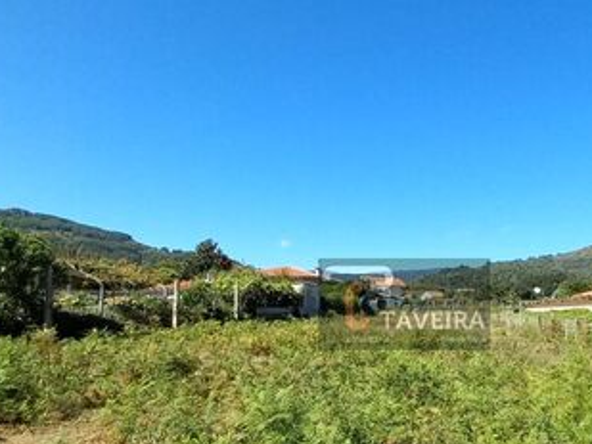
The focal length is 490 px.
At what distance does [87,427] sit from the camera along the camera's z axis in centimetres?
612

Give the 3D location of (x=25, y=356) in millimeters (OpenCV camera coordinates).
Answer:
(-4116, 2264, 8598)

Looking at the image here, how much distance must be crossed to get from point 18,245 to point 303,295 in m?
17.4

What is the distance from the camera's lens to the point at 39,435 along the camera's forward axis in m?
5.92

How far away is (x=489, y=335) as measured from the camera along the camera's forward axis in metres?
14.7

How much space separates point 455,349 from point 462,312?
30.2 feet

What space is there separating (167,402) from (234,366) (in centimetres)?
255

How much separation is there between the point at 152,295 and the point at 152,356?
1362 centimetres

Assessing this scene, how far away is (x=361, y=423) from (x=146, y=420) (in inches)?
102

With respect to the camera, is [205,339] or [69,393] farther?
[205,339]

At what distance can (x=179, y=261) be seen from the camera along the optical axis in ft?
159

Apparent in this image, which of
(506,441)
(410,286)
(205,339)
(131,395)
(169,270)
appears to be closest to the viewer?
(506,441)

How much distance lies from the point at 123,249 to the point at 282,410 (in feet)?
236

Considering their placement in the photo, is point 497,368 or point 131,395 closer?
point 131,395

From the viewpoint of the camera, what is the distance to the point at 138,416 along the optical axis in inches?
233

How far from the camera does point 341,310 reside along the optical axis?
3089 cm

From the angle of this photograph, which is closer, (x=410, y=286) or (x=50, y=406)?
(x=50, y=406)

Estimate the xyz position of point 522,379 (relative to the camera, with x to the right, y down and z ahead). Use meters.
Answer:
(3.59, 2.51, 6.91)

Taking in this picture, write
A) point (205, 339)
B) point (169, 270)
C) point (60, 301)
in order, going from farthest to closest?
point (169, 270) > point (60, 301) > point (205, 339)

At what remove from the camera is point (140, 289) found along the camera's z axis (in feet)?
76.1

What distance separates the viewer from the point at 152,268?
2649 cm

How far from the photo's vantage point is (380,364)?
8.96m

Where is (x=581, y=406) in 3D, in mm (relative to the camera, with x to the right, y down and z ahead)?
(3200, 2073, 4696)
